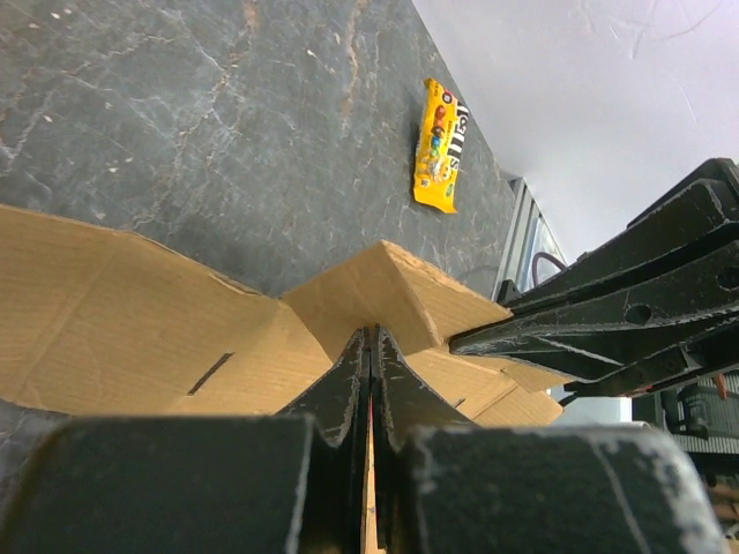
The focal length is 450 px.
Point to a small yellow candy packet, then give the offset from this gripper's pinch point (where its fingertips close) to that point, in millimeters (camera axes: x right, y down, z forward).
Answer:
(441, 144), offset (66, -151, 297)

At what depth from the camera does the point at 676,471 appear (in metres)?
0.03

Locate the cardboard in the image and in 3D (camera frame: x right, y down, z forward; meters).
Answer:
[116, 312], at (-0.091, 0.012, 0.158)

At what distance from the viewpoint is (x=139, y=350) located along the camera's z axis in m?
0.17

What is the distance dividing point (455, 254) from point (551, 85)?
276 mm

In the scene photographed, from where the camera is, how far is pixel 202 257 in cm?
25.5

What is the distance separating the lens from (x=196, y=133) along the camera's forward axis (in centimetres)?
26.6

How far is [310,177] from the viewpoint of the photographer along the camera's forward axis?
33.4 cm

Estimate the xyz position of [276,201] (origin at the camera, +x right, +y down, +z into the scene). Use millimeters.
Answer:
(-67, -52, 305)

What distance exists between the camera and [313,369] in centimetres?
21.1

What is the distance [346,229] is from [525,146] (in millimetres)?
404

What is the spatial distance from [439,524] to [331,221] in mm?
323

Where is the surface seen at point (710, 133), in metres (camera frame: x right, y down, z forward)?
(0.422, -0.183, 0.566)

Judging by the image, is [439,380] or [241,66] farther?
[241,66]

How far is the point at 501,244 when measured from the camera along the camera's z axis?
588 millimetres

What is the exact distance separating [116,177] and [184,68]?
0.09m

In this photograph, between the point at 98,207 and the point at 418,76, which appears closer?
the point at 98,207

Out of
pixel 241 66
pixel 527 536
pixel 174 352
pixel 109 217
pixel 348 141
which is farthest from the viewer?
pixel 348 141

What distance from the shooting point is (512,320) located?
201 mm
